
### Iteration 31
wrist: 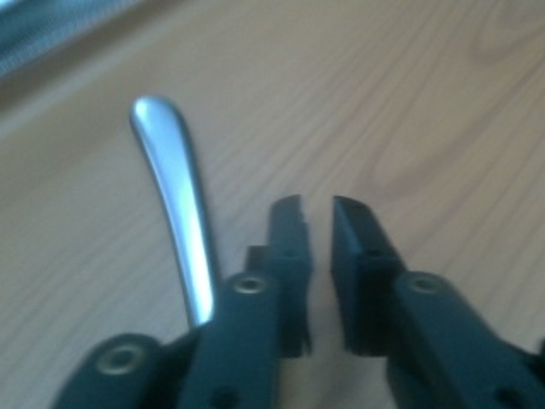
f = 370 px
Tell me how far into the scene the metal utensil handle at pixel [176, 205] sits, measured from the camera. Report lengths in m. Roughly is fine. 0.12m.
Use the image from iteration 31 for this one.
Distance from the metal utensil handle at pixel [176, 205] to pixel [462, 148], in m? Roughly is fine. 0.12m.
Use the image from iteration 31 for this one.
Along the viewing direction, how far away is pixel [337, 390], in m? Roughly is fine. 0.11m.

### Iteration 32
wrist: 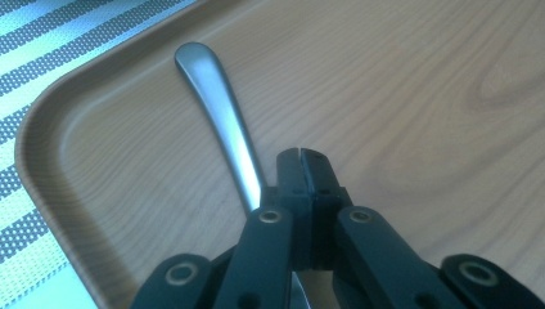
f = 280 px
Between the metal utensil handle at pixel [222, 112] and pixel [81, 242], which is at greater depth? The metal utensil handle at pixel [222, 112].
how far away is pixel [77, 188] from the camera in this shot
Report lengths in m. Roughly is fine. 0.11m.
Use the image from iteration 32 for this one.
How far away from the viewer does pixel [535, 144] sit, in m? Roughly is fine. 0.13m.
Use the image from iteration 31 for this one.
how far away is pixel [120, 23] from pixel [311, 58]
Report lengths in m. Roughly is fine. 0.08m.
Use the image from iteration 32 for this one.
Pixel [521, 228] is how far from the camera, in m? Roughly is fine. 0.11m.
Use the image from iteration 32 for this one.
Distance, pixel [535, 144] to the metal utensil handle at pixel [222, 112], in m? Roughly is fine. 0.14m.
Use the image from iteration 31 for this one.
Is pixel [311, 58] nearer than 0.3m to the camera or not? Yes.
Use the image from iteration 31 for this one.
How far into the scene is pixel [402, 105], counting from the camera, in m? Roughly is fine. 0.16m.
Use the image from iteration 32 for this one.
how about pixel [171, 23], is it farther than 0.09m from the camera Yes.
